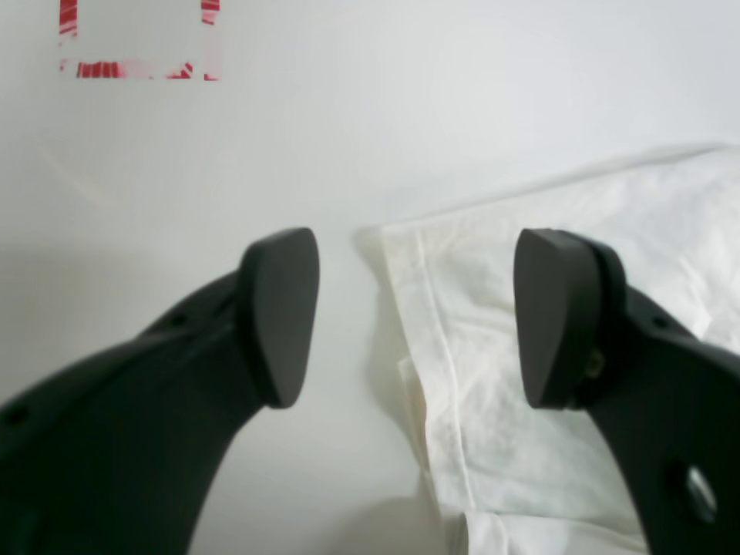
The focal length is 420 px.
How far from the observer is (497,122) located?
0.750ft

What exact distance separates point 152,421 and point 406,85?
0.216 metres

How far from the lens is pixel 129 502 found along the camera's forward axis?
0.214 feet

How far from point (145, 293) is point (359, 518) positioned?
0.168 meters

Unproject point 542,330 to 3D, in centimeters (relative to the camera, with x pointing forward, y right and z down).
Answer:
(8.5, 3.7, 1.1)

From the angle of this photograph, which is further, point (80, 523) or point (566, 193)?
point (566, 193)

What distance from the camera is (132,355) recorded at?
0.225 feet

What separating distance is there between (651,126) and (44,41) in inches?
13.38

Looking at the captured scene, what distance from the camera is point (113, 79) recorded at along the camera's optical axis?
0.807ft

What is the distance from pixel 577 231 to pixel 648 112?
0.273 ft

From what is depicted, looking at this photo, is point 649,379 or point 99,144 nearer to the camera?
point 649,379

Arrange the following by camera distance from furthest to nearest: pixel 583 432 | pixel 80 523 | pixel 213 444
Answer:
pixel 583 432, pixel 213 444, pixel 80 523

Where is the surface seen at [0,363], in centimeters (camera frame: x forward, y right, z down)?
(24.7, -19.4, 4.6)

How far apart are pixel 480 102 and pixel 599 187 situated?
0.271 feet

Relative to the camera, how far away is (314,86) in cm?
23.7

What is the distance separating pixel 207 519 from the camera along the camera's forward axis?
0.236 meters

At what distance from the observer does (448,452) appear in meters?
0.227

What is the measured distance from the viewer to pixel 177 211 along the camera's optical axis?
0.242 metres

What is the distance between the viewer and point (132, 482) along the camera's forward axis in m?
0.065

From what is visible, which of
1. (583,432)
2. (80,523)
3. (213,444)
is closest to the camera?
(80,523)

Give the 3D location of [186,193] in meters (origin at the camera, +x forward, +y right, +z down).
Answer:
(0.241, -0.097, -0.045)

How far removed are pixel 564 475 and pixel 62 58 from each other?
0.358 m

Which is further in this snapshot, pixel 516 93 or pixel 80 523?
pixel 516 93
